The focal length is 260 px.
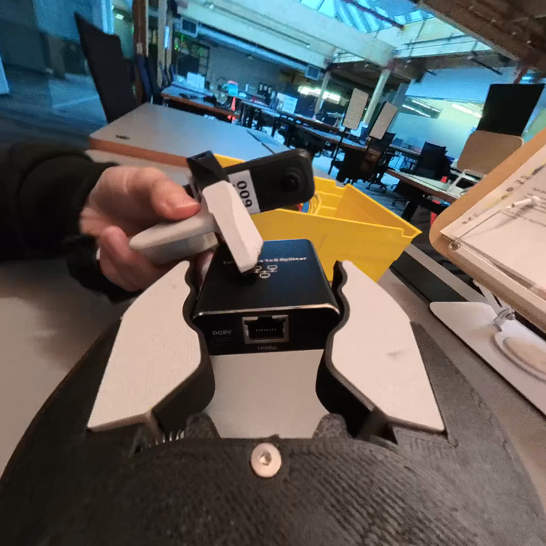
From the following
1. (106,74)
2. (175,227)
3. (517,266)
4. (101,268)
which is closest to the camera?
(175,227)

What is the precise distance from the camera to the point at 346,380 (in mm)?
69

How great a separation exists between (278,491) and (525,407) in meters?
0.373

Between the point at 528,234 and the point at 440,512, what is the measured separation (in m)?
0.367

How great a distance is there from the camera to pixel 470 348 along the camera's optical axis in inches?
13.64

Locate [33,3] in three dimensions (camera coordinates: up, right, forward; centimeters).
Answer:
(373.2, -332.4, 357.8)

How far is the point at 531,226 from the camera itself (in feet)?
0.984

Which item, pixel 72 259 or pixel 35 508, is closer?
pixel 35 508

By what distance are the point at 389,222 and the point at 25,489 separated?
1.467 ft

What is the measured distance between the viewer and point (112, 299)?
22.1 cm

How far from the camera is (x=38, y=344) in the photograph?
192mm

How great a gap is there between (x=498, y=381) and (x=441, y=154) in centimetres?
467.9

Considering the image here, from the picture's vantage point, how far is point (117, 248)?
165 mm

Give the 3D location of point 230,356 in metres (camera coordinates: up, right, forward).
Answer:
(-0.076, -0.039, 0.233)

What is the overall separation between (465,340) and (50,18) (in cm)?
639.2

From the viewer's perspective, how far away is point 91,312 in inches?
9.10

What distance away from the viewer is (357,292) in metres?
0.104

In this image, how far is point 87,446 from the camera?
0.053 meters

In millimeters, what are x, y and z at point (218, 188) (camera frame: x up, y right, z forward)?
(42, -28, 130)

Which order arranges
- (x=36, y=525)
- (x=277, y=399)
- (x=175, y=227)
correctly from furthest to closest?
(x=277, y=399), (x=175, y=227), (x=36, y=525)

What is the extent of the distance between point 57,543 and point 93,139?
2.558 feet

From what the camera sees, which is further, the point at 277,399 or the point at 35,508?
the point at 277,399

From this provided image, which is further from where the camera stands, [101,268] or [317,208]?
[317,208]
